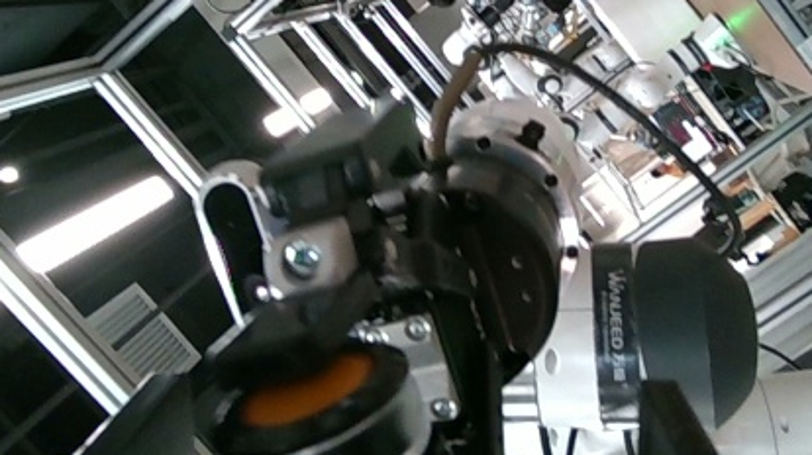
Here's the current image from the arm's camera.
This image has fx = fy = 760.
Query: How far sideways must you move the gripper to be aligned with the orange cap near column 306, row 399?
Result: 29 mm left
